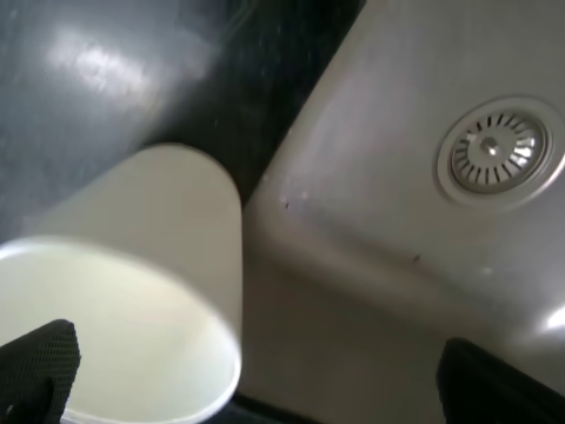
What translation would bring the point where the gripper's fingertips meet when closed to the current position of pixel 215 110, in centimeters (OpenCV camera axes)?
(-2.1, -7.7, 6.0)

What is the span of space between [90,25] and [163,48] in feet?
0.09

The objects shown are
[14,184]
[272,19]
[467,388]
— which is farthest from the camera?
[14,184]

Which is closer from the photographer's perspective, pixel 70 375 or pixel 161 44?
pixel 70 375

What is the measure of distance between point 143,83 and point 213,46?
0.105 feet

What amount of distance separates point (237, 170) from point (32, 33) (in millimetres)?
94

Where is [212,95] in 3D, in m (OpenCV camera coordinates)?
(-0.028, -0.047, 0.154)

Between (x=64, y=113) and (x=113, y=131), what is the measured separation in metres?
0.02

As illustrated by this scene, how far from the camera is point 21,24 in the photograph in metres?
0.14

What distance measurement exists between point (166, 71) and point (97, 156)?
51mm

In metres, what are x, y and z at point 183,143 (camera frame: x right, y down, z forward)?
(-0.043, -0.030, 0.164)

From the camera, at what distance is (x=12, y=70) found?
0.15m

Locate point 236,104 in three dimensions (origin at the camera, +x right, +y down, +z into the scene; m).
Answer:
(-0.019, -0.044, 0.156)

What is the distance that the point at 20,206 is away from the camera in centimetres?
18.0

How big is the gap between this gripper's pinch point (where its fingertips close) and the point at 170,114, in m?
0.10

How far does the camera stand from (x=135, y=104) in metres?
0.15

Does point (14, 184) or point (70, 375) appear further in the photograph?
point (14, 184)

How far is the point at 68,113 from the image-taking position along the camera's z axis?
0.16m

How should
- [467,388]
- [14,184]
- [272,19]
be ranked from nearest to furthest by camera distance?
1. [467,388]
2. [272,19]
3. [14,184]

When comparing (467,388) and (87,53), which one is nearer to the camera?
(467,388)

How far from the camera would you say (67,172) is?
17.0 cm

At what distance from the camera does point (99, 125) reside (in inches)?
6.27

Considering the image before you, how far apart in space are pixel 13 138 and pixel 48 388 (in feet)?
0.41

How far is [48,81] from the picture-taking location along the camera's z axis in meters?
0.15

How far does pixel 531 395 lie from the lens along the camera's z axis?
0.07 meters

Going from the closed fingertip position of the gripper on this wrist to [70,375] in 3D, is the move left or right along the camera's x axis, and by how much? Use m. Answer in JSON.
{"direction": "left", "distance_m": 0.047}
